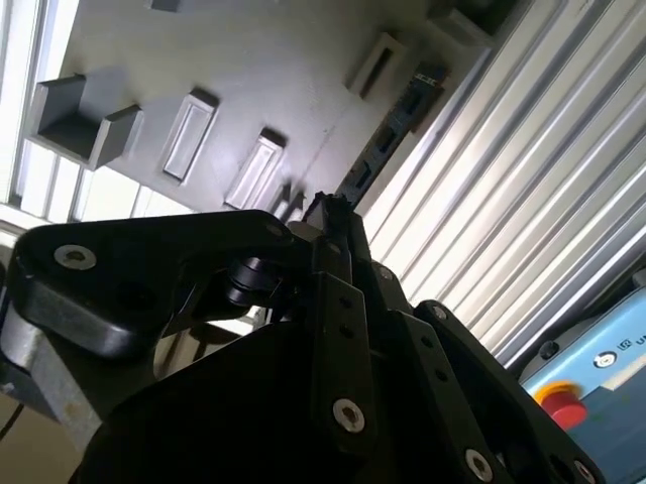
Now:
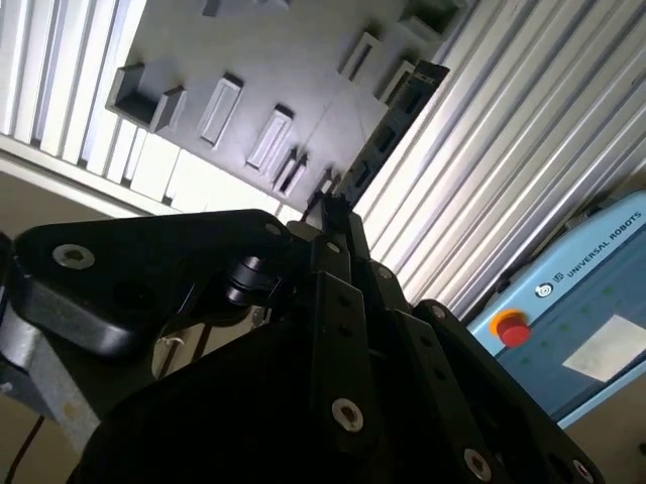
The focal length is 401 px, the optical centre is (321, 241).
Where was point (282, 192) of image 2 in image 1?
hidden
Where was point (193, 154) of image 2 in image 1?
[156, 192]
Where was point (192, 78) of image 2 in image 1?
[150, 94]
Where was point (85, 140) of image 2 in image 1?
[17, 175]
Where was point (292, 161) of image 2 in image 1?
[284, 203]
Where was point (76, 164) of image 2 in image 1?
[7, 203]
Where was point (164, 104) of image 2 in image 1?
[105, 131]
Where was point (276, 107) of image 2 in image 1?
[262, 132]
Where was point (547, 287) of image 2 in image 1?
[609, 357]
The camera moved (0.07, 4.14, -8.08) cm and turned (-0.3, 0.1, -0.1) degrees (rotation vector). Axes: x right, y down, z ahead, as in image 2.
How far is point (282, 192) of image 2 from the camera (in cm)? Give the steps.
In image 1: hidden, so can't triangulate
Depth by eye ≈ 35.3 cm
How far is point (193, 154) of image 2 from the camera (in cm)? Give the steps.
In image 1: (156, 192)
Lens distortion: small
With the camera's turn undone = (156, 192) rotated by (0.3, -0.1, 0.1) degrees = (155, 190)
Parallax in x = 155 − 193 = -38 px
Pixels from centre = 155 − 321 = -166 px
Depth = (focal length × move right − pixels from centre × move ahead) ÷ parallax = (401 × 0.07 − (-166) × (-8.08)) ÷ (-38) = (28.07 − 1341.28) ÷ (-38) = -1313.21 ÷ (-38) = 34.6 cm
